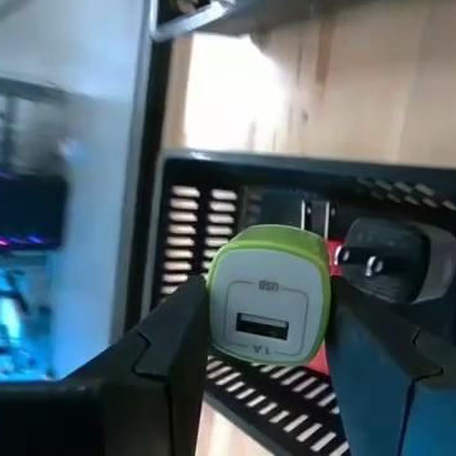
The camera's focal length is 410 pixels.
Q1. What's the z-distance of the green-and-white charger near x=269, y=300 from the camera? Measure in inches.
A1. 3.7 inches

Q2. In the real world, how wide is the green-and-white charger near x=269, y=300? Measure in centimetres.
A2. 2.8 centimetres

